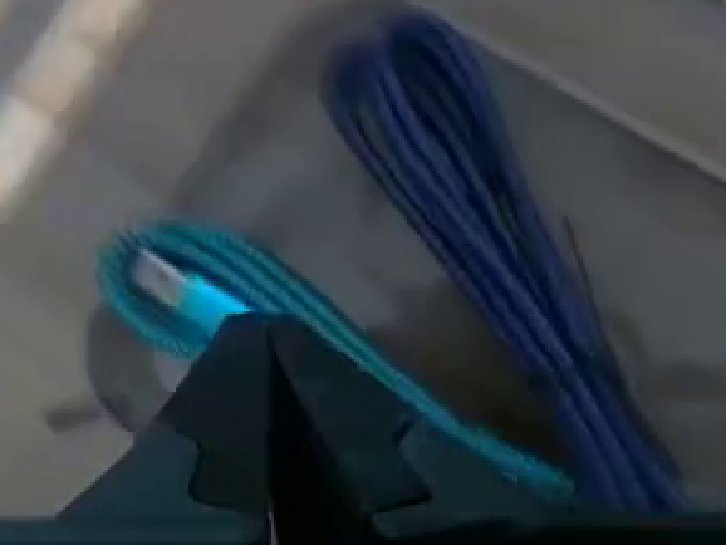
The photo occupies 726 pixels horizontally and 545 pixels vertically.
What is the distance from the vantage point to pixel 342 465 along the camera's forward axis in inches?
2.76

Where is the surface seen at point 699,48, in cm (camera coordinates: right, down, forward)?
(6.9, -4.8, 18.7)

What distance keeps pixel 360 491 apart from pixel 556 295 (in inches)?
4.72

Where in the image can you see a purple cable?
(496, 262)

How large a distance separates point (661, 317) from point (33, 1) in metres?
0.17

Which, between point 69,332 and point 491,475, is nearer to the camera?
point 491,475

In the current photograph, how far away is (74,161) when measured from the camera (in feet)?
0.67

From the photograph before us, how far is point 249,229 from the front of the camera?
0.20m

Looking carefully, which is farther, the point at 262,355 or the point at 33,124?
the point at 33,124

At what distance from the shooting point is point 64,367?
0.658ft

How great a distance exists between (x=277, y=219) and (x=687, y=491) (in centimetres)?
10.0

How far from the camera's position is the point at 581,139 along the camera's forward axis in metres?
0.19

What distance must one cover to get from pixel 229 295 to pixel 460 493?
0.416 ft

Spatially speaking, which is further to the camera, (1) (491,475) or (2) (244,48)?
(2) (244,48)

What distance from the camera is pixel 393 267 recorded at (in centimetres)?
19.2

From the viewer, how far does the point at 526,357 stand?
178 mm

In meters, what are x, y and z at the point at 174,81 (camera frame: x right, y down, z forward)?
(-0.048, -0.049, 0.202)

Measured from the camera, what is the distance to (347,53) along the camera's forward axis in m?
0.20
